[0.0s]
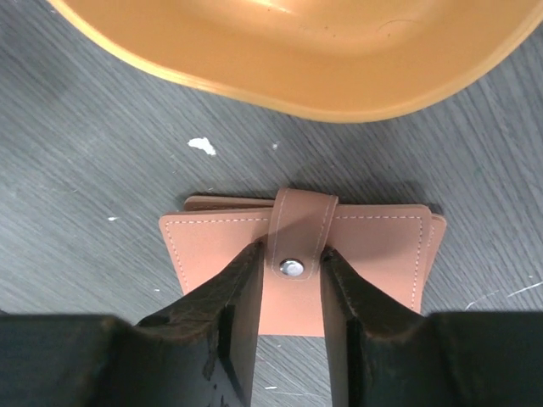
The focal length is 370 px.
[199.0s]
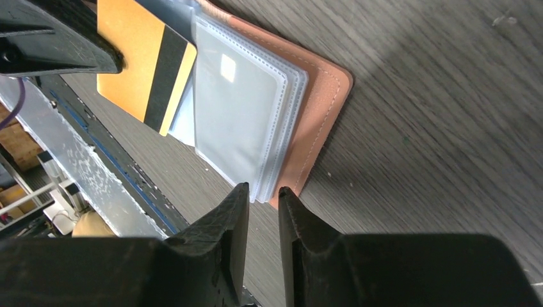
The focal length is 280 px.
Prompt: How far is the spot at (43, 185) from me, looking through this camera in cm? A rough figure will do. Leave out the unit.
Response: 314

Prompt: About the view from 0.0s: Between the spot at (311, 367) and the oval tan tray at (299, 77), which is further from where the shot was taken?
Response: spot at (311, 367)

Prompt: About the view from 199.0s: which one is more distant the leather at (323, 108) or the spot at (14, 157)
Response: spot at (14, 157)

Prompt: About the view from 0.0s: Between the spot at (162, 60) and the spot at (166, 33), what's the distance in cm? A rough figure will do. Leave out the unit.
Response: 1

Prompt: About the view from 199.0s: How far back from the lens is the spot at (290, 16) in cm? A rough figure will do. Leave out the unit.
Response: 10

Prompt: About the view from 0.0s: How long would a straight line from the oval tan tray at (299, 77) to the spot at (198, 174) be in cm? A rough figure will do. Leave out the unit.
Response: 7

